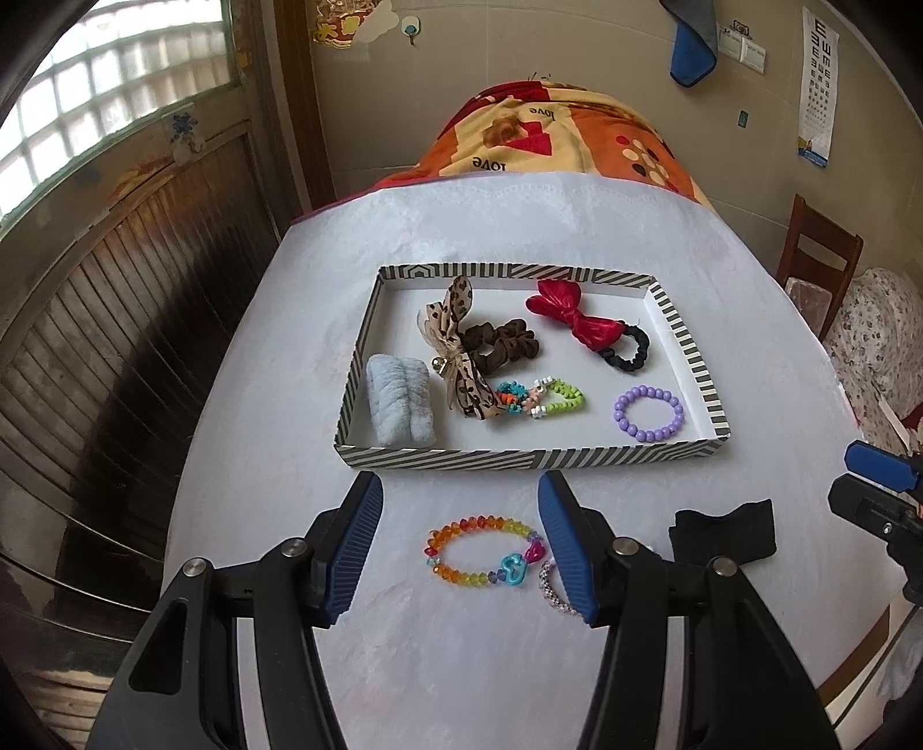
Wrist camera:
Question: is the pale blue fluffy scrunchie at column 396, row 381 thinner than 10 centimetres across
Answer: yes

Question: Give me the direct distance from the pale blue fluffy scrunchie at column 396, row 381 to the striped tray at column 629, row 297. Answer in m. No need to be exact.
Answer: approx. 0.31 metres

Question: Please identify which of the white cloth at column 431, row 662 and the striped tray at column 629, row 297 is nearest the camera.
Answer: the white cloth

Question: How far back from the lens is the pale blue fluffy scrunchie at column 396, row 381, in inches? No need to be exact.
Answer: approx. 11 inches

